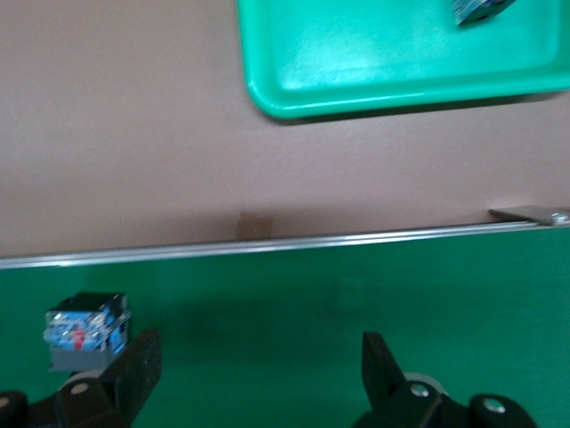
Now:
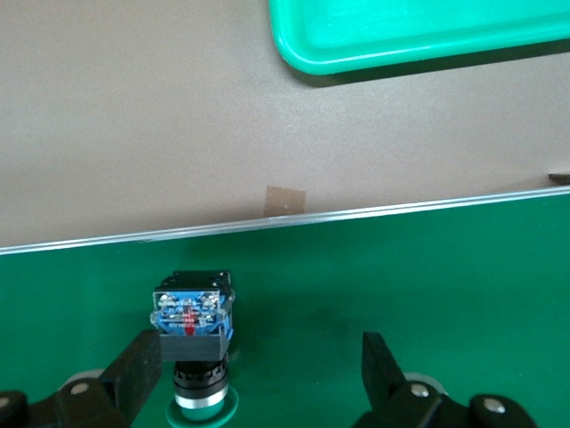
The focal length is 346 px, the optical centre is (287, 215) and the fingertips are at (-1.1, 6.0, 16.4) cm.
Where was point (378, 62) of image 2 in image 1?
[340, 109]
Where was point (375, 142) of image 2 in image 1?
[336, 176]
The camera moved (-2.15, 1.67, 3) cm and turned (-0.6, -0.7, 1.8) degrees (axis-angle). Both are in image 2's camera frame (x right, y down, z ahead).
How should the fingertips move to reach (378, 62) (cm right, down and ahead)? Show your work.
Same point in image 1: (340, 109)
Lens distortion: small
Corrected for the turn = (340, 109) rotated by (0.6, 0.7, -1.8) degrees = (341, 103)
Shift in y = 103 − 62 = 41 px
Pixels from centre = 103 − 215 = -112 px
Depth = (focal length × move down − pixels from centre × move ahead) / shift = (346 × 1.67 − (-112) × 3) / 41 = (577.82 − (-336)) / 41 = 913.82 / 41 = 22.3 cm
Right of the camera = (x − centre x) × depth / focal length = (378 − 287) × 22.3 / 346 = 5.9 cm
Down from the camera = (y − centre y) × depth / focal length = (62 − 215) × 22.3 / 346 = -9.9 cm
From the fingertips = (right, down, depth) − fingertips = (5.9, -9.9, 22.3) − (-1.1, 6.0, 16.4) = (7.0, -15.9, 5.9) cm
If I closed now, would that point be between the fingertips? no
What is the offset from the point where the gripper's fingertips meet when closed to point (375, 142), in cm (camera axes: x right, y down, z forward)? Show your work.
Same point in image 1: (336, 176)
Lens distortion: small
Corrected for the turn = (336, 176) rotated by (0.6, 0.7, -1.8) degrees = (339, 171)
Shift in x = 339 − 375 = -36 px
Pixels from centre = 339 − 287 = 52 px
Depth = (focal length × move right − pixels from centre × move ahead) / shift = (346 × (-2.15) − 52 × 3) / (-36) = (-743.9 − 156) / (-36) = -899.9 / (-36) = 25.0 cm
Right of the camera = (x − centre x) × depth / focal length = (375 − 287) × 25.0 / 346 = 6.4 cm
Down from the camera = (y − centre y) × depth / focal length = (142 − 215) × 25.0 / 346 = -5.3 cm
From the fingertips = (right, down, depth) − fingertips = (6.4, -5.3, 25.0) − (-1.1, 6.0, 16.4) = (7.5, -11.3, 8.6) cm
If I closed now, would that point be between the fingertips? no
